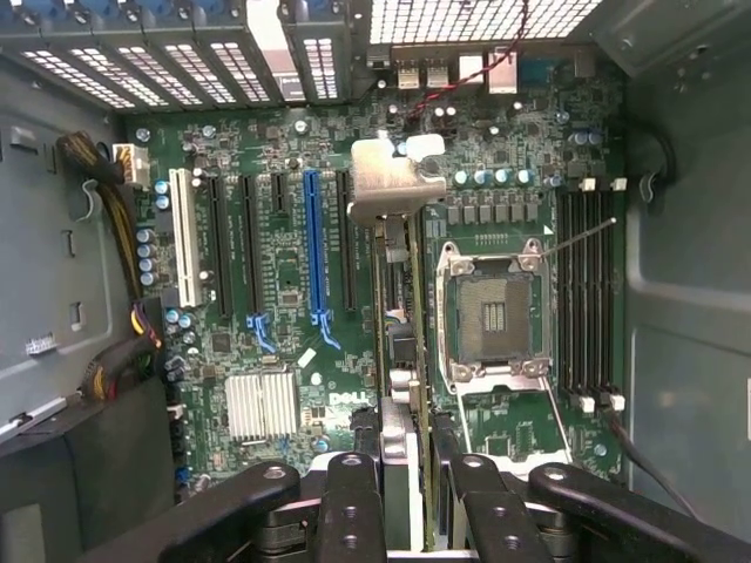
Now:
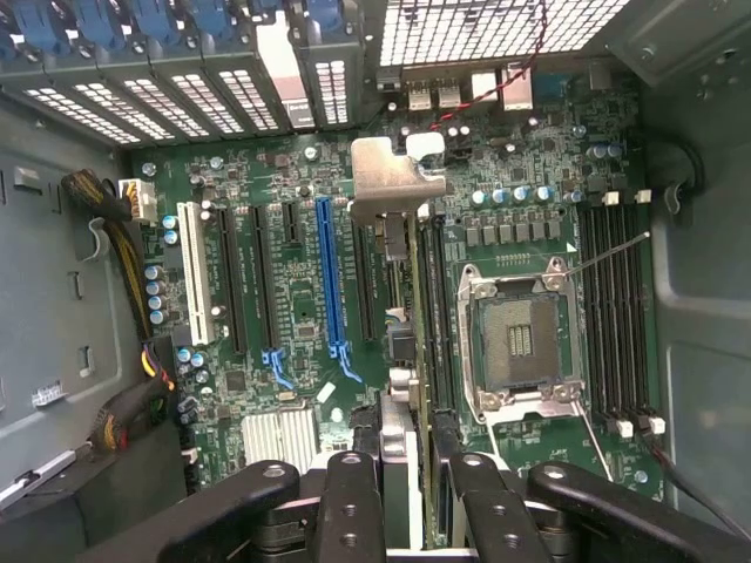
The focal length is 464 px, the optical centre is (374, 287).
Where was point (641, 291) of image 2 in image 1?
[612, 275]
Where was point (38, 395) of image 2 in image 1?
[31, 344]
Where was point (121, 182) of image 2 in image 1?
[115, 146]
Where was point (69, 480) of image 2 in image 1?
[60, 423]
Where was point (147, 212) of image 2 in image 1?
[140, 177]
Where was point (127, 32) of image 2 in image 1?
[121, 1]
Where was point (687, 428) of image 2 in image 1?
[645, 407]
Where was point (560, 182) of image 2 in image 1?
[541, 166]
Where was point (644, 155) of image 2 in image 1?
[624, 144]
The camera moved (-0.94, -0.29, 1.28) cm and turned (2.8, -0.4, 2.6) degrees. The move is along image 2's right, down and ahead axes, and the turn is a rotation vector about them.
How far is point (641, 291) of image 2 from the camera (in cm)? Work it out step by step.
In image 1: (612, 275)
Lens distortion: small
Without the rotation = (612, 275) rotated by (-2.8, 0.4, -2.6) degrees = (616, 287)
Parallax in x = 616 − 641 = -25 px
Pixels from centre = 616 − 374 = 242 px
Depth = (focal length × move right − pixels from centre × move ahead) / parallax = (464 × (-0.94) − 242 × 1.28) / (-25) = (-436.16 − 309.76) / (-25) = -745.92 / (-25) = 29.8 cm
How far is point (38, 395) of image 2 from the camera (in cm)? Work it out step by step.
In image 1: (31, 344)
Lens distortion: small
Without the rotation = (31, 344) rotated by (-2.8, 0.4, -2.6) degrees = (37, 382)
Parallax in y = 382 − 395 = -13 px
Pixels from centre = 382 − 287 = 95 px
Depth = (focal length × move down − pixels from centre × move ahead) / parallax = (464 × (-0.29) − 95 × 1.28) / (-13) = (-134.56 − 121.6) / (-13) = -256.16 / (-13) = 19.7 cm
